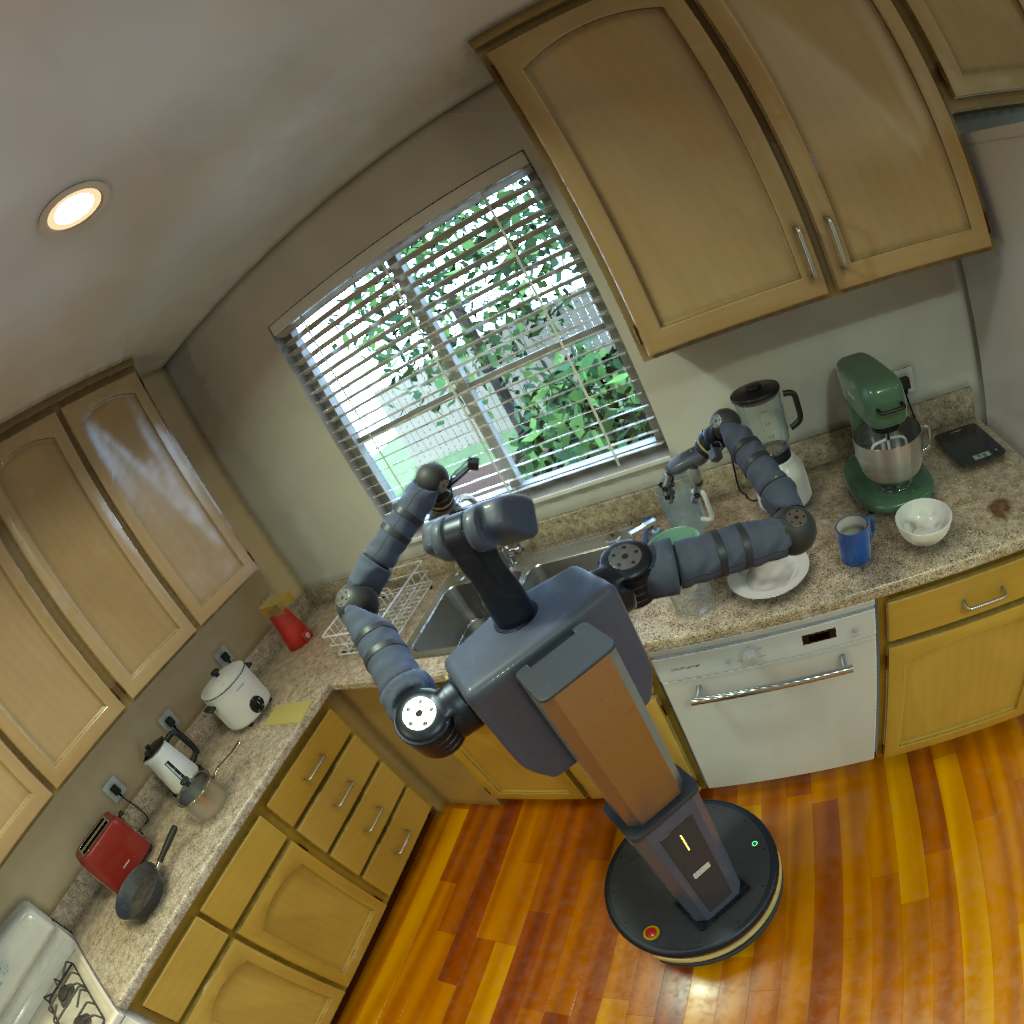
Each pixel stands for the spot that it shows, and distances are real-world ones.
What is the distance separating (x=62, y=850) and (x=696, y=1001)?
222.8 centimetres

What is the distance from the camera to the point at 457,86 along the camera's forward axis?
42.13 inches

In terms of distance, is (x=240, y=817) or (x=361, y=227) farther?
(x=361, y=227)

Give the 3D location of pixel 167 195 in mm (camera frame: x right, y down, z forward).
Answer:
(-786, -722, 817)

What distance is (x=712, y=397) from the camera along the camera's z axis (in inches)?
57.77

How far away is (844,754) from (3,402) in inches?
114.70

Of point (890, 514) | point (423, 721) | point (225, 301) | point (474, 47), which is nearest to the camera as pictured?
point (423, 721)

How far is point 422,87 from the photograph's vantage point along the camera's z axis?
39.10 inches

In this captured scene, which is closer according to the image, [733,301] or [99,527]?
[733,301]

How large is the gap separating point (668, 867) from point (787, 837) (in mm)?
840

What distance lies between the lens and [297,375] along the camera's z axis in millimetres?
1884

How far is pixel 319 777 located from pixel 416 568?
0.910 meters

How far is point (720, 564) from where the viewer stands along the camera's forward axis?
85.3cm

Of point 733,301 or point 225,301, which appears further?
point 225,301

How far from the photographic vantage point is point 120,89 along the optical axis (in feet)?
1.375

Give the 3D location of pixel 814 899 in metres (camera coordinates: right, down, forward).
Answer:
(0.924, 1.183, 1.041)

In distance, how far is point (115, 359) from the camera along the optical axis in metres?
1.509

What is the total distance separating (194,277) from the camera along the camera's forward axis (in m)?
1.377

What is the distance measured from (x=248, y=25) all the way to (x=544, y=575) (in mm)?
1771

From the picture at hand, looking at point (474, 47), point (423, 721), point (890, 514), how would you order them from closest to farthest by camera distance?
point (423, 721), point (474, 47), point (890, 514)

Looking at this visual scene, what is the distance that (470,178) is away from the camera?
131.5 centimetres

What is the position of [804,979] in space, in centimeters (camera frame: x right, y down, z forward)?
(83.0, 132.6, 83.3)

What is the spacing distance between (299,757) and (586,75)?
220.7 centimetres
